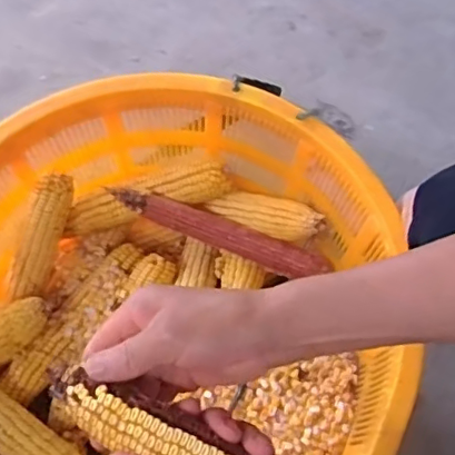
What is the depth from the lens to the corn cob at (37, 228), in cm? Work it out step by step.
Edge pixels: (60, 173), (22, 298)
Actual span across the view ~ 13.9 cm
Span in the image = sqrt((60 - 22)**2 + (298 - 173)**2) = 131 px
Focal length ~ 630 px
Distance = focal length * actual span / span in the image = 630 * 13.9 / 131 = 66.8 cm
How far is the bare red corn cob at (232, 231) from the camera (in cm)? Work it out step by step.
Edge pixels: (108, 188), (329, 272)
Actual span across the view ~ 26.3 cm
Span in the image = sqrt((329 - 108)**2 + (272 - 188)**2) = 236 px
Distance = focal length * actual span / span in the image = 630 * 26.3 / 236 = 70.2 cm
